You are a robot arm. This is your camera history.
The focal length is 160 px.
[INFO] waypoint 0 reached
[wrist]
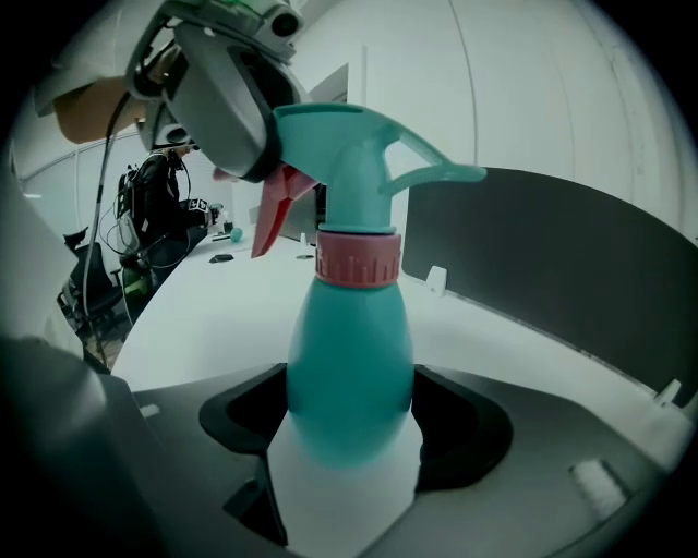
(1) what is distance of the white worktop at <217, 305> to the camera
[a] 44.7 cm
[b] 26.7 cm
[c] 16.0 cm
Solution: b
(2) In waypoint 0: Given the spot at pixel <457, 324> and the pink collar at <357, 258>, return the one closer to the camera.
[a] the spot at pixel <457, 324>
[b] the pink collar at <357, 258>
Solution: b
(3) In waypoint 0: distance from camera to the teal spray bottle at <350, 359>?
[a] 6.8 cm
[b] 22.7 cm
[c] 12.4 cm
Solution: a
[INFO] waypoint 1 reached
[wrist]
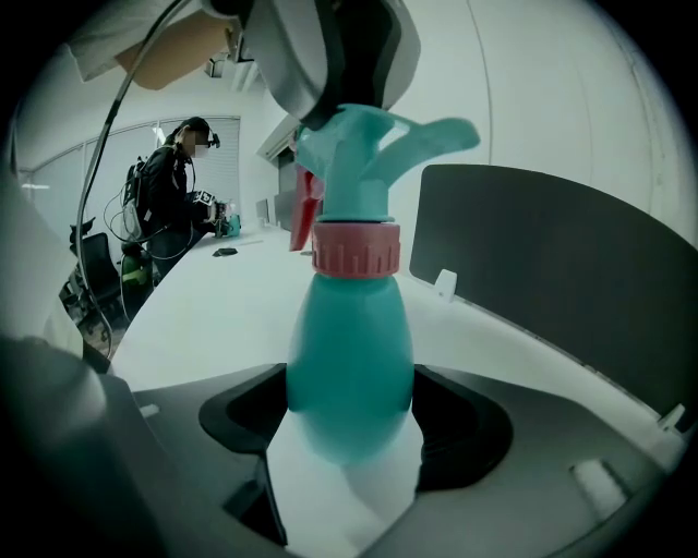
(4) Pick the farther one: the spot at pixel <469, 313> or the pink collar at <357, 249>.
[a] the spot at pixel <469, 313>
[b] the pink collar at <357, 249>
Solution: a
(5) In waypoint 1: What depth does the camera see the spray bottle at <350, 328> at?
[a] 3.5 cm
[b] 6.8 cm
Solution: b
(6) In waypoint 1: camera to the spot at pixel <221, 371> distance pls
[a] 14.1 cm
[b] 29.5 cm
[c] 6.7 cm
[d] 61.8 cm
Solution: a
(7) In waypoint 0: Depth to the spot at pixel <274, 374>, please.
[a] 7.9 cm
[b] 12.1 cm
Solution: a
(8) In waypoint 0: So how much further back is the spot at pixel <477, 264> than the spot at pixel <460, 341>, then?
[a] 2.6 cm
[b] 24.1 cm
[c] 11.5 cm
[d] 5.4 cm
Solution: d
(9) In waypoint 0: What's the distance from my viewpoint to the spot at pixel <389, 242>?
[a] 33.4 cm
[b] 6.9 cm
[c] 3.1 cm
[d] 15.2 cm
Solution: b
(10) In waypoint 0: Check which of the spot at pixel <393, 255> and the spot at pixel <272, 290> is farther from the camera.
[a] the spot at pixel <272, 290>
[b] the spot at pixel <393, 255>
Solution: a
